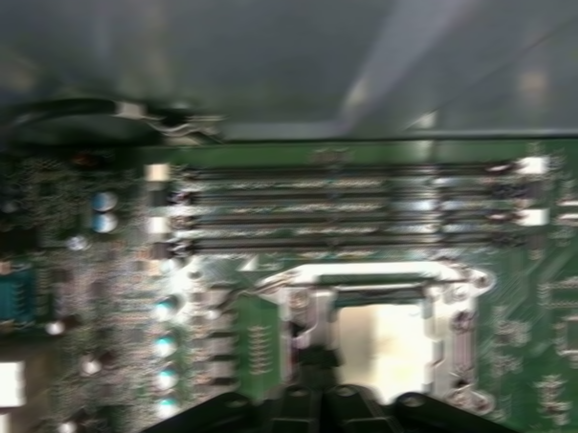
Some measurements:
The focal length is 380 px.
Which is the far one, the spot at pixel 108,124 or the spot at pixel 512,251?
the spot at pixel 512,251
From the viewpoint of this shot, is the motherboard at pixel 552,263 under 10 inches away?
yes
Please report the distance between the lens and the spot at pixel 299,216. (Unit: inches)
6.5 inches
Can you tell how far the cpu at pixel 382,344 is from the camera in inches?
6.3 inches
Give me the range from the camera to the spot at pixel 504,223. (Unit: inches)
6.3 inches
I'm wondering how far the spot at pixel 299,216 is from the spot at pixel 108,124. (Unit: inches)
3.2 inches
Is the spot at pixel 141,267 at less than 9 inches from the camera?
yes
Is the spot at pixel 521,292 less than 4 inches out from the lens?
no
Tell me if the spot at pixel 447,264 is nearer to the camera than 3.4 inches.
no
